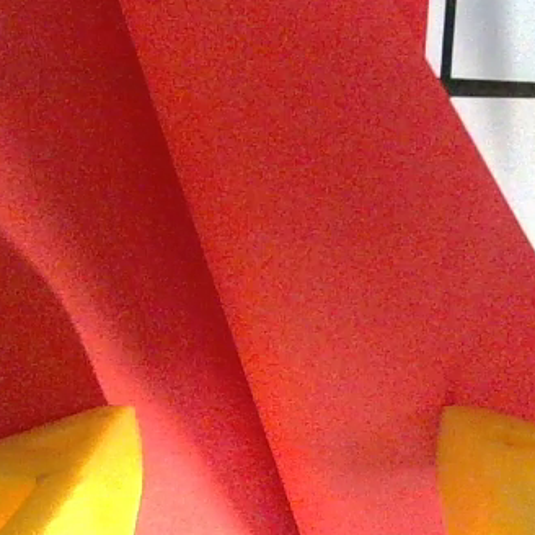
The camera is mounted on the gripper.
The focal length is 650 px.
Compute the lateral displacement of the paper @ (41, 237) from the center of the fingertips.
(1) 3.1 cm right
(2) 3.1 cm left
(2) 3.1 cm left

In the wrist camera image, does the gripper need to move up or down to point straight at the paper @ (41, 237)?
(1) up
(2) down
(1) up

